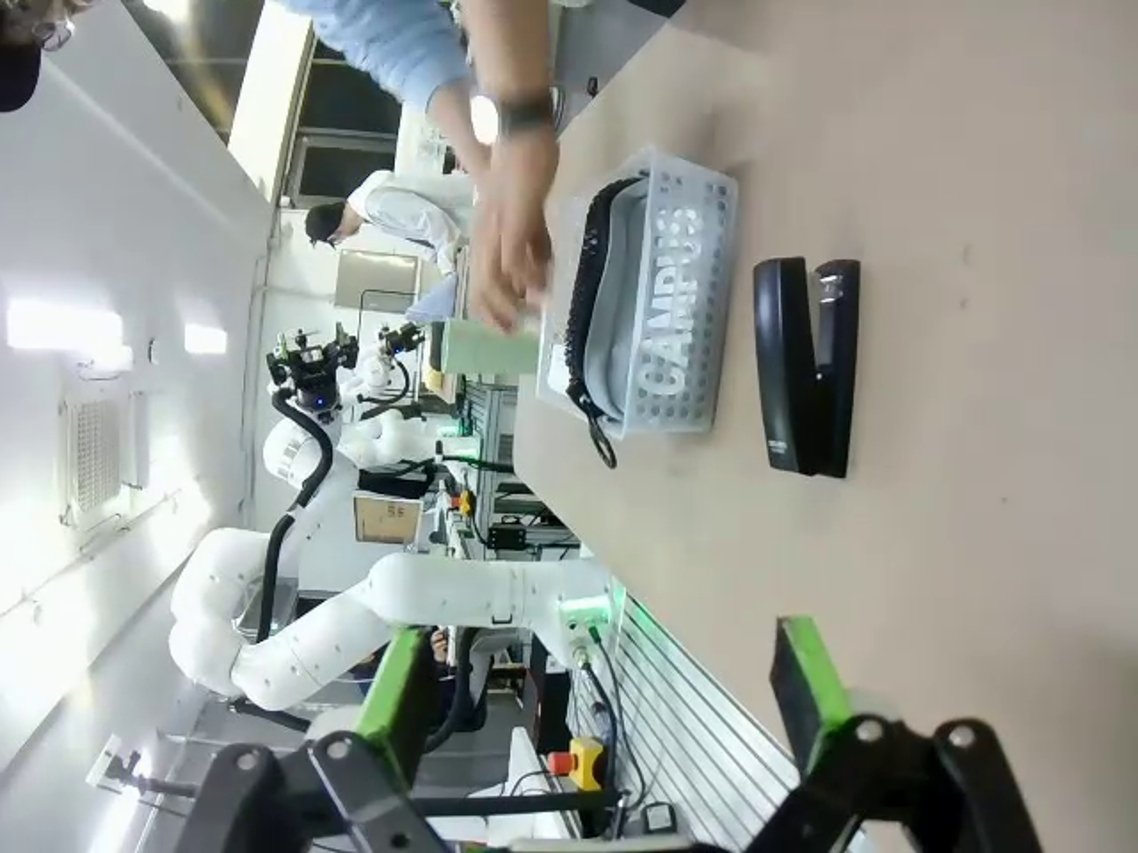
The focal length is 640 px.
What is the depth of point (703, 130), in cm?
50.9
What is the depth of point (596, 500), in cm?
72.6
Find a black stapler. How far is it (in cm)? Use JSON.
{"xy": [804, 390], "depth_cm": 31.7}
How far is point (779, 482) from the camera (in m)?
0.386
